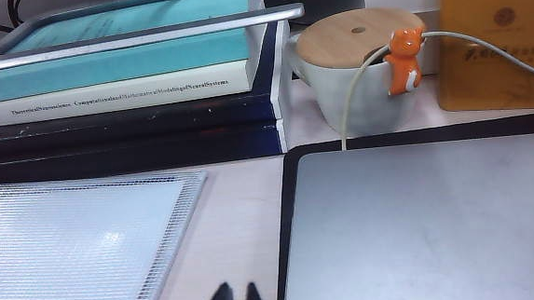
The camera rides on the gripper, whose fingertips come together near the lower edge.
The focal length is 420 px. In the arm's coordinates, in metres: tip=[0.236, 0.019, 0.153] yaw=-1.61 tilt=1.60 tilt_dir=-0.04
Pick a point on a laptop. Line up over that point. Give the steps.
Laptop: at (434, 238)
Going straight down, the gripper lands: below the image
Error right in the image ≈ 0.071 m
Error up in the image ≈ 0.109 m
Image right, in the arm's axes = (cos(yaw), sin(yaw)) = (cos(-1.61), sin(-1.61)) = (-0.039, -0.999)
Image up, in the arm's axes = (-sin(yaw), cos(yaw)) = (0.999, -0.039)
Move = error right × image right + error up × image up = 0.071 × (-0.039, -0.999) + 0.109 × (0.999, -0.039) = (0.106, -0.075) m
Target = tip + move = (0.236, 0.019) + (0.106, -0.075) = (0.342, -0.056) m
Distance to move = √(0.106² + (-0.075)²) = 0.130 m
Lined up before moving (within 0.02 m)? 0.130 ≥ 0.02, so no
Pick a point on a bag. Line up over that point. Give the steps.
Bag: at (72, 265)
Going straight down, the gripper lands: below the image
Error right in the image ≈ -0.169 m
Error up in the image ≈ 0.141 m
Image right, in the arm's axes = (cos(yaw), sin(yaw)) = (cos(-1.61), sin(-1.61)) = (-0.039, -0.999)
Image up, in the arm's axes = (-sin(yaw), cos(yaw)) = (0.999, -0.039)
Move = error right × image right + error up × image up = -0.169 × (-0.039, -0.999) + 0.141 × (0.999, -0.039) = (0.147, 0.163) m
Target = tip + move = (0.236, 0.019) + (0.147, 0.163) = (0.383, 0.182) m
Distance to move = √(0.147² + 0.163²) = 0.219 m
Lined up before moving (within 0.02 m)? 0.219 ≥ 0.02, so no
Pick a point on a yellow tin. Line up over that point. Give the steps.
Yellow tin: at (499, 13)
Going straight down, the gripper lands: below the image
Error right in the image ≈ 0.160 m
Error up in the image ≈ 0.253 m
Image right, in the arm's axes = (cos(yaw), sin(yaw)) = (cos(-1.61), sin(-1.61)) = (-0.039, -0.999)
Image up, in the arm's axes = (-sin(yaw), cos(yaw)) = (0.999, -0.039)
Move = error right × image right + error up × image up = 0.160 × (-0.039, -0.999) + 0.253 × (0.999, -0.039) = (0.247, -0.170) m
Target = tip + move = (0.236, 0.019) + (0.247, -0.170) = (0.483, -0.151) m
Distance to move = √(0.247² + (-0.170)²) = 0.300 m
Lined up before moving (within 0.02 m)? 0.300 ≥ 0.02, so no
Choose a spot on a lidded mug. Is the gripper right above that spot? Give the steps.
Lidded mug: at (352, 68)
Going straight down, the gripper lands: below the image
Error right in the image ≈ 0.047 m
Error up in the image ≈ 0.232 m
Image right, in the arm's axes = (cos(yaw), sin(yaw)) = (cos(-1.61), sin(-1.61)) = (-0.039, -0.999)
Image up, in the arm's axes = (-sin(yaw), cos(yaw)) = (0.999, -0.039)
Move = error right × image right + error up × image up = 0.047 × (-0.039, -0.999) + 0.232 × (0.999, -0.039) = (0.230, -0.056) m
Target = tip + move = (0.236, 0.019) + (0.230, -0.056) = (0.466, -0.037) m
Distance to move = √(0.230² + (-0.056)²) = 0.237 m
Lined up (within 0.02 m)? 0.237 ≥ 0.02, so no
